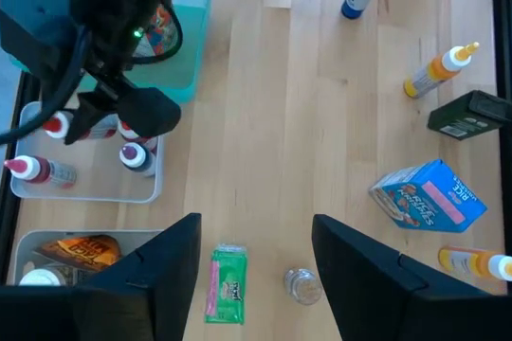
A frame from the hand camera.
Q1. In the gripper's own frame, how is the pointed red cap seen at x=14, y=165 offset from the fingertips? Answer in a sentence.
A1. Move the gripper 25.2 cm left, 5.3 cm down and 22.9 cm forward.

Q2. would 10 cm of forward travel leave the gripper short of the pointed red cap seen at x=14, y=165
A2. Yes.

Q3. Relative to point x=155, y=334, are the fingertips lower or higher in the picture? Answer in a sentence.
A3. In the picture, the fingertips appear higher than point x=155, y=334.

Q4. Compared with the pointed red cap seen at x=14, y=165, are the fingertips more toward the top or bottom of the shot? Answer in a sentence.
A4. The fingertips are closer to the bottom edge than the pointed red cap seen at x=14, y=165.

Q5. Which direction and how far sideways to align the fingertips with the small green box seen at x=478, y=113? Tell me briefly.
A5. 30.8 cm right, roughly.

